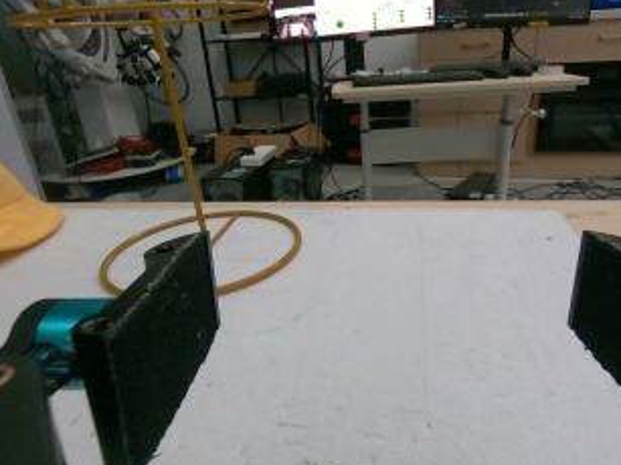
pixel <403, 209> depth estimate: 0.43 m
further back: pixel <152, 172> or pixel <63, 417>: Pixel <152, 172>
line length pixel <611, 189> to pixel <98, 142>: 3.01 m
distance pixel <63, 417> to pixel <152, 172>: 2.85 m
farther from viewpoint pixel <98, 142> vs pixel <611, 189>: Pixel <98, 142>
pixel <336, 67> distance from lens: 3.02 m
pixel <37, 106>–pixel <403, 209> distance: 2.98 m
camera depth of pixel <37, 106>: 2.75 m
